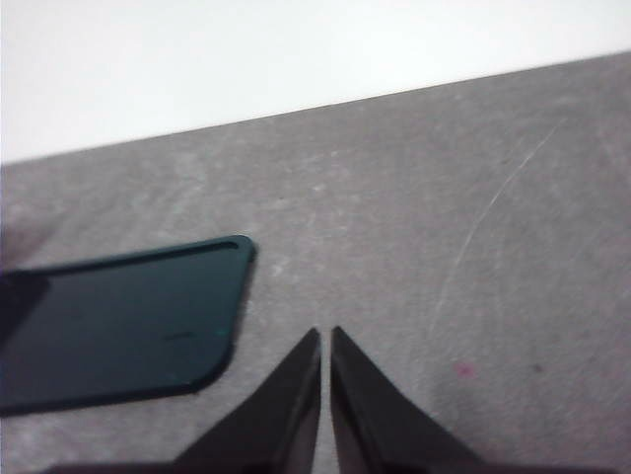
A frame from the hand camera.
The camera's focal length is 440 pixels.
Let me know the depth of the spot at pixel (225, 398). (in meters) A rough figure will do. 0.26 meters
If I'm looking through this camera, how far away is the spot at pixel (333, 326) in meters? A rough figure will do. 0.30 meters
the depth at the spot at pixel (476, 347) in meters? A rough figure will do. 0.26 meters
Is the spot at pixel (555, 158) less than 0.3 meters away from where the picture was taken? No
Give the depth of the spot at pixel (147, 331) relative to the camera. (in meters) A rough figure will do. 0.32 meters
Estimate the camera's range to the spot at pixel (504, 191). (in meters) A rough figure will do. 0.39 meters
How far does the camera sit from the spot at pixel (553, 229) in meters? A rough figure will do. 0.34 meters
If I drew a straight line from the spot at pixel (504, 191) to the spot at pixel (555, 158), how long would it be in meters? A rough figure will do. 0.08 meters
